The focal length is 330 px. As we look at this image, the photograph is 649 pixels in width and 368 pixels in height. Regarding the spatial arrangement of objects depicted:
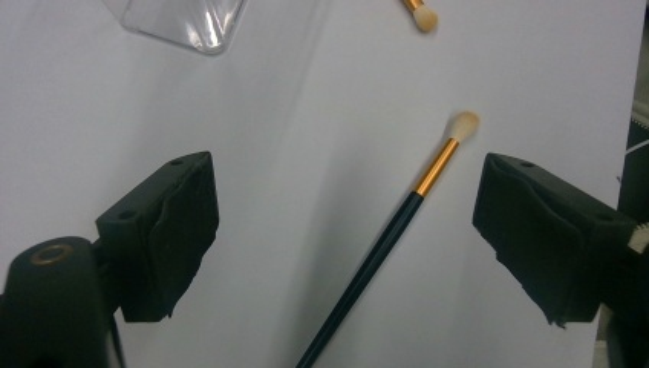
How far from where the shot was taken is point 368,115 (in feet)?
0.595

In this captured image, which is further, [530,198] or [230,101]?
[230,101]

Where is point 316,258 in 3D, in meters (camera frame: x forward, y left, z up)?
(0.166, 0.004, -0.037)

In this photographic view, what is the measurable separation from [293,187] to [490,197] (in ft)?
0.329

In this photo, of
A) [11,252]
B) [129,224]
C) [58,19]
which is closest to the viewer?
[129,224]

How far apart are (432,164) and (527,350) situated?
4.08 inches

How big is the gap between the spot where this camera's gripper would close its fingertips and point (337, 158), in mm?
66

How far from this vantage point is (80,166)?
166 millimetres

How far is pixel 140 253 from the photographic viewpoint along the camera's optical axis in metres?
0.066

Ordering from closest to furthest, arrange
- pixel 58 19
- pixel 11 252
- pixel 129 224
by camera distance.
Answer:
1. pixel 129 224
2. pixel 11 252
3. pixel 58 19

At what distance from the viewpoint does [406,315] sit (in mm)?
164

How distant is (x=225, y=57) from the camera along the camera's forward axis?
182 mm

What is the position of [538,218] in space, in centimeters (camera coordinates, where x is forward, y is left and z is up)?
(7.8, -5.0, -0.8)

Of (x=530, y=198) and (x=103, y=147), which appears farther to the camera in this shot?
(x=103, y=147)

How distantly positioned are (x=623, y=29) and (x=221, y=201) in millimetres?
260

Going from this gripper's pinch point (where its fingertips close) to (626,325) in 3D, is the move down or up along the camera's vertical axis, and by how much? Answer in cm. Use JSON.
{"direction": "down", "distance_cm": 2.5}

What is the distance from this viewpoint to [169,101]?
0.175 meters

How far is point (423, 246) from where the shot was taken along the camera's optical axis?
171 millimetres

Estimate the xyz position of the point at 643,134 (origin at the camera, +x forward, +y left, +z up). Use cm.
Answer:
(19.2, -18.6, 2.9)

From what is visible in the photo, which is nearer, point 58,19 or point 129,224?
point 129,224

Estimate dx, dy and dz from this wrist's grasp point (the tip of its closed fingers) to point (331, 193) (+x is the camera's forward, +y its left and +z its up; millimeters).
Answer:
(61, 6, -3)

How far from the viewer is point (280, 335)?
0.158 m

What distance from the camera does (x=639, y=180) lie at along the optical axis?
186 millimetres

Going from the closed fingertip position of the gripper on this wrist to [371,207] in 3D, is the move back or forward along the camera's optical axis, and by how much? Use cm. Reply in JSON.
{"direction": "forward", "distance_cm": 6.1}

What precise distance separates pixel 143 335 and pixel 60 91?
0.132m

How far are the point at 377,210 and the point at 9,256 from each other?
178 millimetres

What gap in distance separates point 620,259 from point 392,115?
0.424ft
